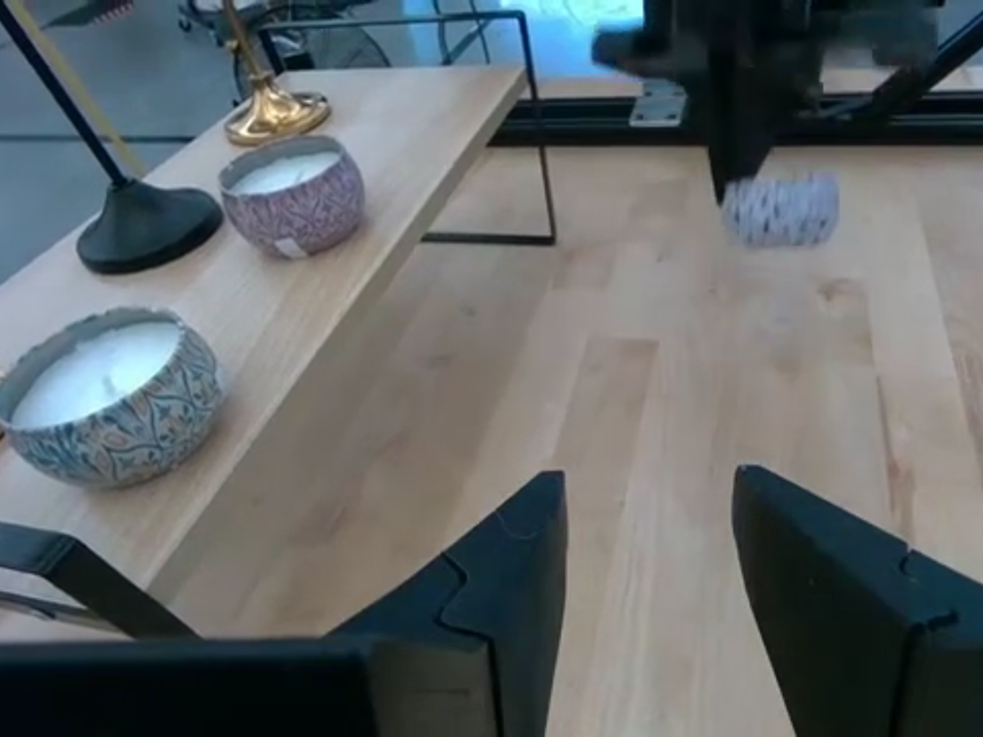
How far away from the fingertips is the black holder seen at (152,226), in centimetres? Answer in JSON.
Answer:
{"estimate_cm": 32.1}
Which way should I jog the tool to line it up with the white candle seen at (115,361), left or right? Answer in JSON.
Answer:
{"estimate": "left"}
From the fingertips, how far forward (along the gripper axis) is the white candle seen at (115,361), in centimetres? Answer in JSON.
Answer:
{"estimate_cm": 10.9}
